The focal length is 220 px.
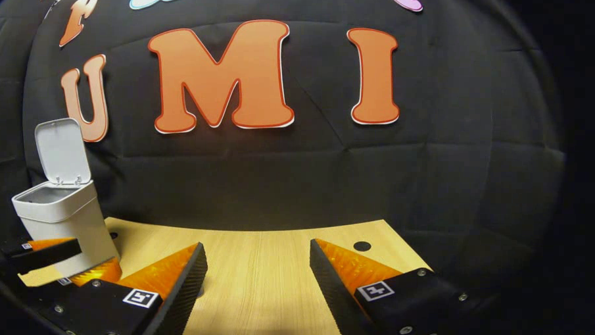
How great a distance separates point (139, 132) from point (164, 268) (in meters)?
0.554

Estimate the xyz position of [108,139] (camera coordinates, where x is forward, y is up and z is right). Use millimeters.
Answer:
(442, 85, -561)

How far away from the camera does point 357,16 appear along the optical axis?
45.0 cm

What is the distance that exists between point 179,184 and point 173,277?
53.7 centimetres

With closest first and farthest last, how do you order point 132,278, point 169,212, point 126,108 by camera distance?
point 132,278, point 126,108, point 169,212

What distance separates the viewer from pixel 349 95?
53.2 centimetres

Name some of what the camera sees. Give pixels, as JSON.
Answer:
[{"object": "bin", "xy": [61, 221]}]

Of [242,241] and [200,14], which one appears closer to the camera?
[200,14]

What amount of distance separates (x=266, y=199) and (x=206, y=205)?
18.5cm

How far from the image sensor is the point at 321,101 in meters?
0.522

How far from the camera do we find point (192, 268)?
0.106m

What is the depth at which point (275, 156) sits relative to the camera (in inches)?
22.09

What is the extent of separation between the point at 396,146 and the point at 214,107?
0.554 m

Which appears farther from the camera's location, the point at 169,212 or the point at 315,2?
the point at 169,212

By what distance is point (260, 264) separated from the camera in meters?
0.538

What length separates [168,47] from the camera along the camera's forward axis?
38.3cm

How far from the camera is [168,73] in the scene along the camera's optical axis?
0.412 meters

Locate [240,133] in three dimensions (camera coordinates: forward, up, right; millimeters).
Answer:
(519, 97, -144)
